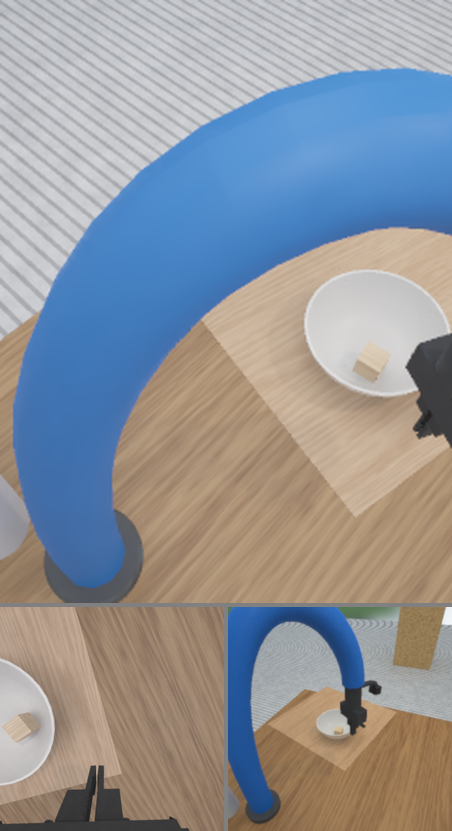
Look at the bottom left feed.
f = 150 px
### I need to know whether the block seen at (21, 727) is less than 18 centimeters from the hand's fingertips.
yes

